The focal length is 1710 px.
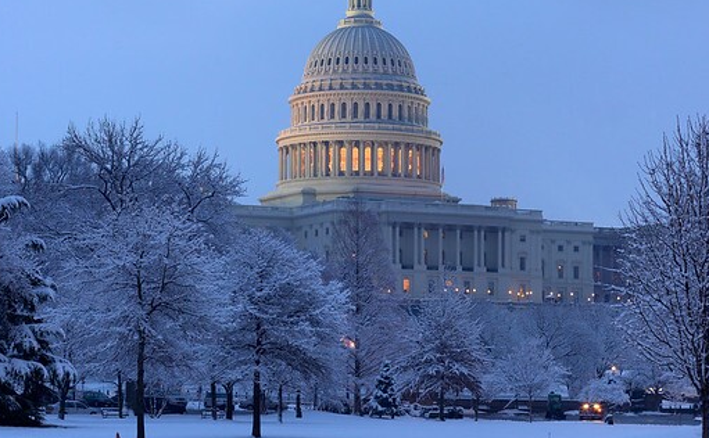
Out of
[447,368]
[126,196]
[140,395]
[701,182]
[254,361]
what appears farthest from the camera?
[447,368]

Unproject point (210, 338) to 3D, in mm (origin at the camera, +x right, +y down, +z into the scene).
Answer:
(-4497, 3739, 53357)

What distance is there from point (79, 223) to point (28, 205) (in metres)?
8.33

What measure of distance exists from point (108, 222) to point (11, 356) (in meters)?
6.11

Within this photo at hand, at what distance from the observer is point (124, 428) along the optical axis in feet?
186

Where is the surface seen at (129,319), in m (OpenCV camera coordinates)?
(-6.31, 2.82, 48.01)

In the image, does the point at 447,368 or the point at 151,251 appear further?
the point at 447,368

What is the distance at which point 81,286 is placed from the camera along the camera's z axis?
5113cm

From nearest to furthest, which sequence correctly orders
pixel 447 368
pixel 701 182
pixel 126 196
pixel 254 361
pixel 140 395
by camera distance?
pixel 701 182
pixel 140 395
pixel 254 361
pixel 126 196
pixel 447 368

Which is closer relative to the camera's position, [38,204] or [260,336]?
[260,336]

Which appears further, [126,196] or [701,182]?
[126,196]

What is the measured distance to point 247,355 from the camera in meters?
54.4

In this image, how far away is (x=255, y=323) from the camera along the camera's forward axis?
179 feet

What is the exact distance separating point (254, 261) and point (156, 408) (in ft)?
72.2

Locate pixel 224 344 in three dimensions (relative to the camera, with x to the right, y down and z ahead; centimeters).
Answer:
(-416, 400, 5455)

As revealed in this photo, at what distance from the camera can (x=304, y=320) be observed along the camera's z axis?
2151 inches

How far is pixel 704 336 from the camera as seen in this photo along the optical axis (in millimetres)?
33970

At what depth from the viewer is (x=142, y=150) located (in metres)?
73.4

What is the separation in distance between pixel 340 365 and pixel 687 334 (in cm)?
2764

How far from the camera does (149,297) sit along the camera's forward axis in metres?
48.7

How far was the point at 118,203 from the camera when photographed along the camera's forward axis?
69574 millimetres

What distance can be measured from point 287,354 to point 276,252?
3.54m

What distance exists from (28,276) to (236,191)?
22.4 meters
